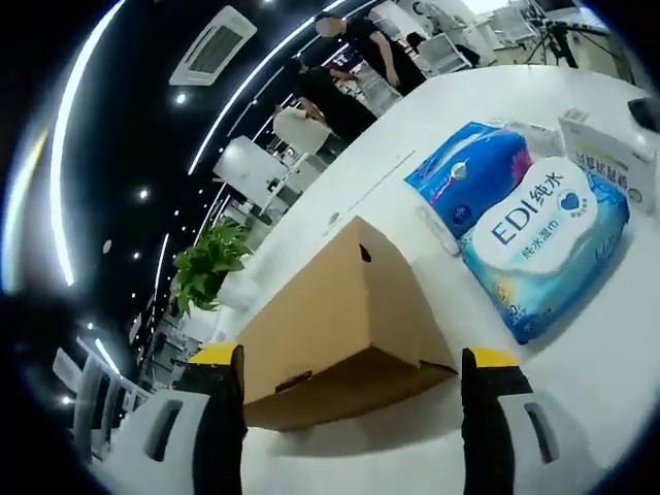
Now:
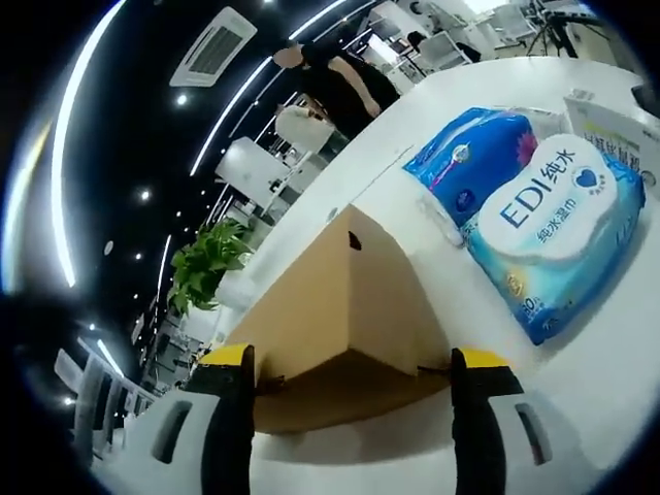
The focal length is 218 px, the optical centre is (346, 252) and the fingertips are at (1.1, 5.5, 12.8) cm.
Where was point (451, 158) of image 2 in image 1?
[449, 175]
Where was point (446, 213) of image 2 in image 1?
[443, 225]
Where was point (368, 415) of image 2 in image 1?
[372, 408]
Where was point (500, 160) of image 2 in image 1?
[495, 177]
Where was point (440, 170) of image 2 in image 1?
[440, 186]
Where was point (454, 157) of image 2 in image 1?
[452, 174]
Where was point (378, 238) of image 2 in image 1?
[384, 249]
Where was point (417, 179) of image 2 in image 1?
[417, 192]
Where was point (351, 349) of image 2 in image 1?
[373, 347]
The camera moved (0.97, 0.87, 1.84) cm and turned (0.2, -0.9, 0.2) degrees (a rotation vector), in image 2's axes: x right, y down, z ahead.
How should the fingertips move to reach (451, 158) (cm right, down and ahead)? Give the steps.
Match in image 1: (449, 175)
Lens distortion: too large to triangulate
Depth by eye ≈ 16.3 cm
Right of the camera ≈ 9.2 cm
Down from the camera ≈ -8.3 cm
From the fingertips = (right, down, depth) − fingertips = (9.2, -8.3, 16.3) − (1.1, 5.5, 12.8) = (8.1, -13.8, 3.5) cm
Would the fingertips close on that exact spot? no
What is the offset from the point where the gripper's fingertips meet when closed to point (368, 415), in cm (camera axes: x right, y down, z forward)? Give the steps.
Match in image 1: (372, 408)
Lens distortion: too large to triangulate
Depth by eye ≈ 13.9 cm
Right of the camera ≈ 1.8 cm
Down from the camera ≈ 13.2 cm
From the fingertips = (right, down, depth) − fingertips = (1.8, 13.2, 13.9) − (1.1, 5.5, 12.8) = (0.7, 7.7, 1.1) cm
Would the fingertips close on that exact spot? no
